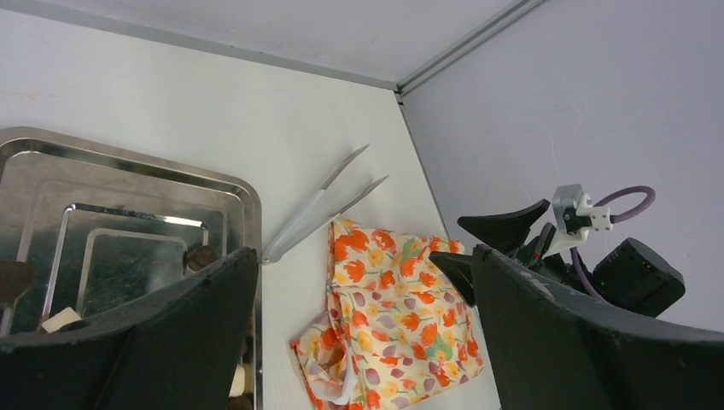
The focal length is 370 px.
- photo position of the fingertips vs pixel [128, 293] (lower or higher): Higher
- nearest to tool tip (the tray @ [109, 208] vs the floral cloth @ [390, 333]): The tray
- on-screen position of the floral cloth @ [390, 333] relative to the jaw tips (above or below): Below
